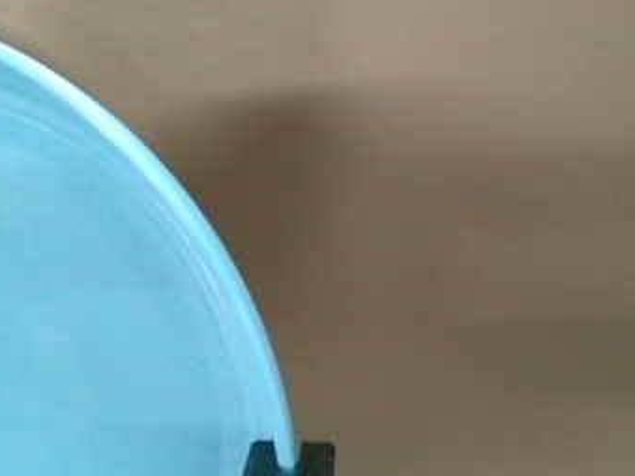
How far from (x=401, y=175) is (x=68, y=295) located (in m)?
0.18

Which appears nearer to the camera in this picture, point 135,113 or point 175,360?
point 175,360

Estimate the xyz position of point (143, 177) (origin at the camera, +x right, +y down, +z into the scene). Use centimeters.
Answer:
(-3.5, -1.3, 14.9)

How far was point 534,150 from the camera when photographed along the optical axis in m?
0.30

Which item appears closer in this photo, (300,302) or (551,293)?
(551,293)

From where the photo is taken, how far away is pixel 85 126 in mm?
150

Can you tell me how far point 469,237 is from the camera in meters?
0.31

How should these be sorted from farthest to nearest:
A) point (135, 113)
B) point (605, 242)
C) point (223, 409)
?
1. point (135, 113)
2. point (605, 242)
3. point (223, 409)

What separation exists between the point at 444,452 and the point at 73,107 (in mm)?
255

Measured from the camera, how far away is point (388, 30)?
0.30 m

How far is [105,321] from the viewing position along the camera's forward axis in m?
0.16

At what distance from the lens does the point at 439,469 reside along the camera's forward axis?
34.2cm

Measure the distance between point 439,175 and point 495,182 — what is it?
0.02 metres

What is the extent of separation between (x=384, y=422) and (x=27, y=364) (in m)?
0.21

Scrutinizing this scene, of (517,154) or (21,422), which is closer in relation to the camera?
(21,422)

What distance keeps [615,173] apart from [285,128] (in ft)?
0.46

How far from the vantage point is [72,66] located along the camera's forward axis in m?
0.33

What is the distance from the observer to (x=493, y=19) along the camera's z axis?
29.1 cm

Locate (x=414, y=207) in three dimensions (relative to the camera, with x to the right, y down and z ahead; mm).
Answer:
(43, -14, 316)

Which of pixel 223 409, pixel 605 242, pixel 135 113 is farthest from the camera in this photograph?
pixel 135 113

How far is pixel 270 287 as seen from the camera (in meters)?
0.34

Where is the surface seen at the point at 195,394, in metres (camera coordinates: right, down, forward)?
(-0.026, 0.034, 0.159)

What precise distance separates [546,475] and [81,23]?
295 millimetres
